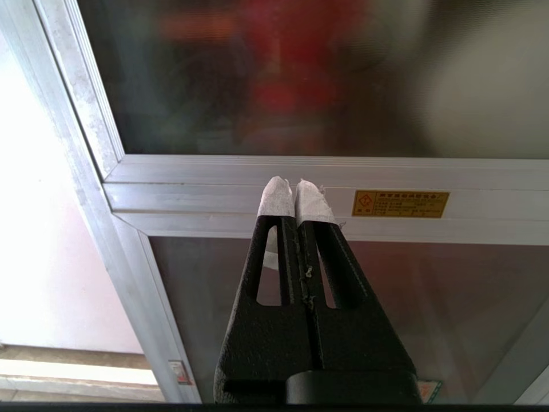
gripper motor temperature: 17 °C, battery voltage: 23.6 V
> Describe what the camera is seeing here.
A two-fingered gripper is held closed in front of a metal-framed door or window with glassy panels. A blurry red shape shows in the upper panel, and a bright, pale area is visible to the left of the frame.
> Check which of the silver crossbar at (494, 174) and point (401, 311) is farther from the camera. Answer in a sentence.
Between the silver crossbar at (494, 174) and point (401, 311), the object deeper in the scene is point (401, 311).
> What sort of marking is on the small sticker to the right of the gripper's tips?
Small printed text and a symbol
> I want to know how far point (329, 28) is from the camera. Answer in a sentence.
The depth of point (329, 28) is 29.1 cm.
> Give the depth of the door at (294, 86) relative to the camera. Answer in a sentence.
The door at (294, 86) appears at a camera distance of 31.9 cm.
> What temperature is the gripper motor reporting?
17 °C
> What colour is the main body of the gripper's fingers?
The main body of the gripper's fingers is black.
